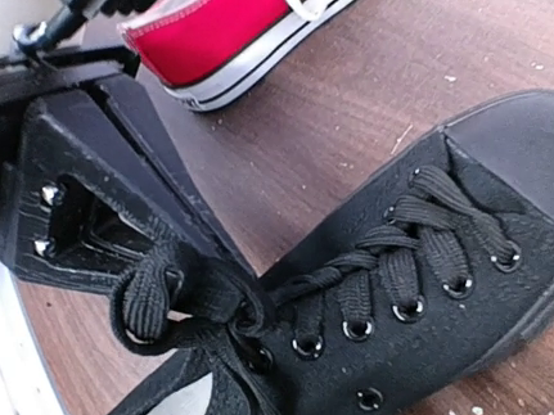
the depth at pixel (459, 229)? Pixel (459, 229) sits about 5.2 inches away.
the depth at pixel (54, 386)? Pixel (54, 386) sits about 9.4 inches away.
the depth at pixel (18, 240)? Pixel (18, 240) sits about 4.7 inches away.
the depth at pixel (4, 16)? Pixel (4, 16) sits about 3.9 inches away.
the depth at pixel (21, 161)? Pixel (21, 161) sits about 4.2 inches away.
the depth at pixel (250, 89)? Pixel (250, 89) sits about 10.4 inches away.
